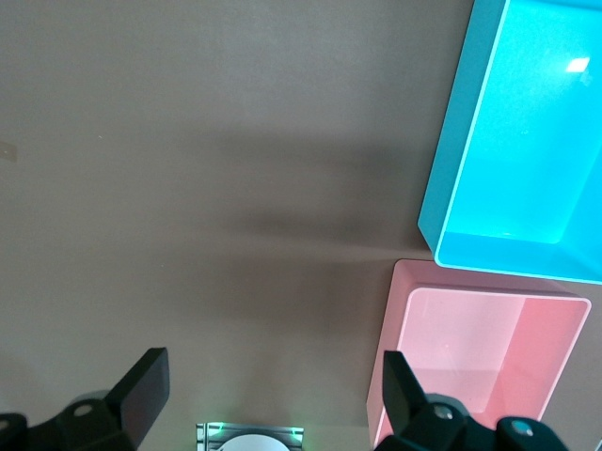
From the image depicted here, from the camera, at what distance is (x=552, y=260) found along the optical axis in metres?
0.489

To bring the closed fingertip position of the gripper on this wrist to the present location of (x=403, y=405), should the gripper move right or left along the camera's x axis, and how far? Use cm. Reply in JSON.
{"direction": "right", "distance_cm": 4.3}

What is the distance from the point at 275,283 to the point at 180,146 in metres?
0.240

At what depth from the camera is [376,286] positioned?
1.849 feet

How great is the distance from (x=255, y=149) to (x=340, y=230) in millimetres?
165

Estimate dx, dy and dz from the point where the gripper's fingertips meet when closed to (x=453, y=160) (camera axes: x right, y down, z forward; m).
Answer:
(0.184, -0.137, 0.254)

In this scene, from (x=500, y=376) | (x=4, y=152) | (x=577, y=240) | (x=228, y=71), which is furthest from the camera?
(x=500, y=376)

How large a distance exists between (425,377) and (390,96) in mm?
470

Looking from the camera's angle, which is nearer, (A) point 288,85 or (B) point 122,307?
(A) point 288,85

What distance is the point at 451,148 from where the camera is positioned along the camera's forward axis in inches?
17.06

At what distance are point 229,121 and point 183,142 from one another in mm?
68

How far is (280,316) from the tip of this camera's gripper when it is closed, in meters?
0.425

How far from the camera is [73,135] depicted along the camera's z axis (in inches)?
18.58

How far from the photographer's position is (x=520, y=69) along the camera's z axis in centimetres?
45.3

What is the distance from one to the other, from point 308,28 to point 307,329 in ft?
1.421

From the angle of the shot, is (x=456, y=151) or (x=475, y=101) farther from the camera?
(x=456, y=151)

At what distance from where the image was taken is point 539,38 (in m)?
0.440

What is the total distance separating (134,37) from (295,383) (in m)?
0.573

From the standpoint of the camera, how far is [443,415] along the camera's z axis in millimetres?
102

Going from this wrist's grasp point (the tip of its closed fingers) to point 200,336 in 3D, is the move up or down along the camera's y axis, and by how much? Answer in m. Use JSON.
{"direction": "down", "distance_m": 0.120}

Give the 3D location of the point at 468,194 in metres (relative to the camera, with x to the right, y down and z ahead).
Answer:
(0.234, -0.045, 0.513)

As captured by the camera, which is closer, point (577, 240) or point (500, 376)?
point (577, 240)

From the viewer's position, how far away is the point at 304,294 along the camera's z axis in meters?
0.566

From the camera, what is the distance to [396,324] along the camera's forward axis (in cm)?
50.2

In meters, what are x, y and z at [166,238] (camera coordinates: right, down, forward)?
(-0.199, 0.016, 0.527)

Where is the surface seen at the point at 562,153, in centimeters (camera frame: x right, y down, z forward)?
(35.4, -10.0, 49.3)

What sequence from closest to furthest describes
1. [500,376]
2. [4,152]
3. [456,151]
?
[456,151] < [4,152] < [500,376]
